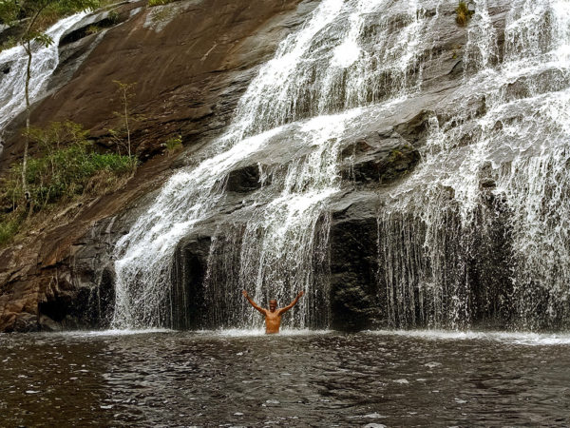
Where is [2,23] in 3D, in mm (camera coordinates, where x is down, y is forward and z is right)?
(-12209, 38616, -18114)

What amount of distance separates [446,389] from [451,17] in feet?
55.7

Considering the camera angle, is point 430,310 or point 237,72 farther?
point 237,72

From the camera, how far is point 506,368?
809cm

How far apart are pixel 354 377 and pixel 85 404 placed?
3.33 m

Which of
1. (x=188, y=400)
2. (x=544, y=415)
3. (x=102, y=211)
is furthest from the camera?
(x=102, y=211)

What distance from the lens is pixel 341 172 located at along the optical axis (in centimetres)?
1589

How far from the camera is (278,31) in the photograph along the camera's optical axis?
1001 inches

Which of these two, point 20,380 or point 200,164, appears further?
point 200,164

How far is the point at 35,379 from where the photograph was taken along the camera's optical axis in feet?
27.7

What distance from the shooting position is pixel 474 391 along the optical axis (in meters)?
6.94

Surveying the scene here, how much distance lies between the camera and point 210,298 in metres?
14.8

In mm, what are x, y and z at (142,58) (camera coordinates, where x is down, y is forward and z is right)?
(-6907, 26936, -6359)

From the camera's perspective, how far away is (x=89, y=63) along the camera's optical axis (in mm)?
28277

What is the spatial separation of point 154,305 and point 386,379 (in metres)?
9.01

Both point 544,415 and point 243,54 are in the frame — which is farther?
point 243,54

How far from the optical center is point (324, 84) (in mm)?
21006

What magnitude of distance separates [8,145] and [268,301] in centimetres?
1682

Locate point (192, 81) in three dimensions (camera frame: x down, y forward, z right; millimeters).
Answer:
(-5376, 24622, -3759)

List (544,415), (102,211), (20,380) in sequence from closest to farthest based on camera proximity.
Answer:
(544,415), (20,380), (102,211)

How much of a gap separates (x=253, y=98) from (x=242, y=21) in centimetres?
647

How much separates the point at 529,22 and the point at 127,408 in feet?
57.0

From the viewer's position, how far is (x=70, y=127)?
2381cm
